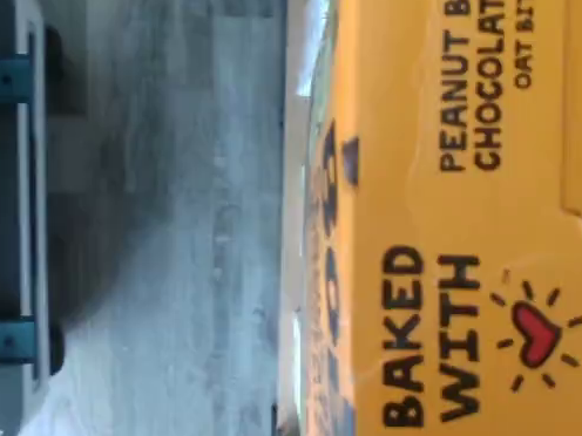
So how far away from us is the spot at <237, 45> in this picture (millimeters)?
about 995 millimeters
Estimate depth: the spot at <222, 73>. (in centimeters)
about 99 centimeters
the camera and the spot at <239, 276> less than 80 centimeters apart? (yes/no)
no
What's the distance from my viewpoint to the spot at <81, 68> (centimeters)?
about 98 centimeters
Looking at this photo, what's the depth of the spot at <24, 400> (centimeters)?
about 66 centimeters
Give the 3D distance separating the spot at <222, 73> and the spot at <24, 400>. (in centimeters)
about 52 centimeters
